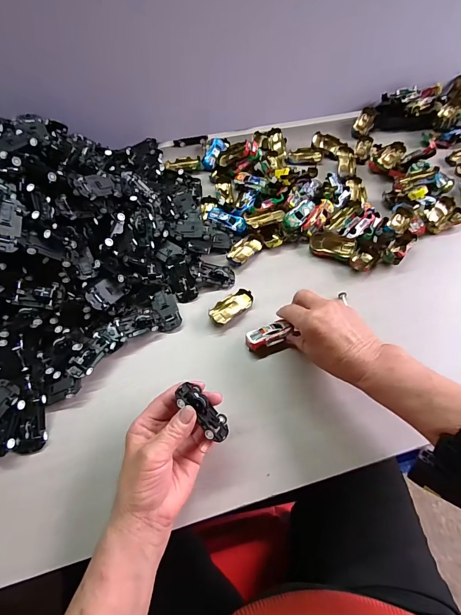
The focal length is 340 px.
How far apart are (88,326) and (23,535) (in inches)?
8.66

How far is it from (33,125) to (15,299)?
0.237 meters

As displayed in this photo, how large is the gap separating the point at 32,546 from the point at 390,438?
369 mm

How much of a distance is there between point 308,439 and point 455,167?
55.6cm

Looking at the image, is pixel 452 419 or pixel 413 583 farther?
pixel 413 583

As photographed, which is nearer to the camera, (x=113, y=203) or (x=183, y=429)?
(x=183, y=429)

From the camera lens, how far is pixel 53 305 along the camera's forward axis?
0.386 metres

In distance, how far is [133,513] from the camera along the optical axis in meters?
0.287

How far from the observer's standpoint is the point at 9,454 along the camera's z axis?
35.1cm

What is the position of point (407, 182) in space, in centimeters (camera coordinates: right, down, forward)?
(29.2, -20.7, 56.3)

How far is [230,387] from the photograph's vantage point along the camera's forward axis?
15.90 inches

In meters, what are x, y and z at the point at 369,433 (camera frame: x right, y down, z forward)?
(0.152, 0.138, 0.372)

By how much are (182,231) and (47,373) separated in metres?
0.244

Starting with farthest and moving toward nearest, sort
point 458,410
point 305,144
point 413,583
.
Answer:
point 305,144 → point 413,583 → point 458,410

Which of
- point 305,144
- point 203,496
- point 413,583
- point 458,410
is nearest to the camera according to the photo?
point 458,410

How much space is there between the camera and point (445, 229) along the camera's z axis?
53.2 centimetres

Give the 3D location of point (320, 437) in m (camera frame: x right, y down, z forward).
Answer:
(0.098, 0.143, 0.374)

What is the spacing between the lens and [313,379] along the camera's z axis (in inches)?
15.69

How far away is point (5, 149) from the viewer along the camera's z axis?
0.394 metres

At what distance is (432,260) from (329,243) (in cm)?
24.5

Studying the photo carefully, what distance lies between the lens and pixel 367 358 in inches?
13.19

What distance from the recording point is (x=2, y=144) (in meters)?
0.403
